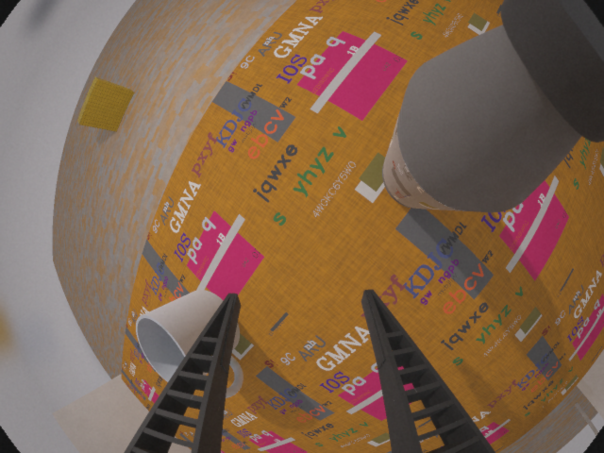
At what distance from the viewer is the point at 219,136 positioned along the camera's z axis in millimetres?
218

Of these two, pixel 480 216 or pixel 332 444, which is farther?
pixel 332 444

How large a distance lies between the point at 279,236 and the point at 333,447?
32.7cm

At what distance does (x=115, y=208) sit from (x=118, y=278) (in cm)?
67.6

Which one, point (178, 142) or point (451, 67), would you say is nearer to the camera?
point (451, 67)

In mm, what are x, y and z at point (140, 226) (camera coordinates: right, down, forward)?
(-1226, 4, 1399)

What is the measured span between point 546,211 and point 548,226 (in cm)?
1.5

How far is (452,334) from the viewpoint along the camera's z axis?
165 mm

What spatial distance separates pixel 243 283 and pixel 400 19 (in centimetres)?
33.2

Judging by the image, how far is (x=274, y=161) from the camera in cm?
20.2

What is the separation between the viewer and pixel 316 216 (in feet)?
0.641

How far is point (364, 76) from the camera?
17.0 centimetres

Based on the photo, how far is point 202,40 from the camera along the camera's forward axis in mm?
1121

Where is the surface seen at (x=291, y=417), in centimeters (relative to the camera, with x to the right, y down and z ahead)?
(-1.5, 26.0, 22.8)

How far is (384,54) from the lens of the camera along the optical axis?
0.528ft

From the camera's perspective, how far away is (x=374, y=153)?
17.6cm

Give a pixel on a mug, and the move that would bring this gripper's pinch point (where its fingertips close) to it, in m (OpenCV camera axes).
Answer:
(184, 332), offset (-0.104, 0.058, 0.058)

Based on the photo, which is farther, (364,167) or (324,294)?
(324,294)

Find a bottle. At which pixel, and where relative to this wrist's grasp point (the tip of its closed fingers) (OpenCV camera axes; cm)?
[487,115], offset (3.6, -5.8, -7.9)
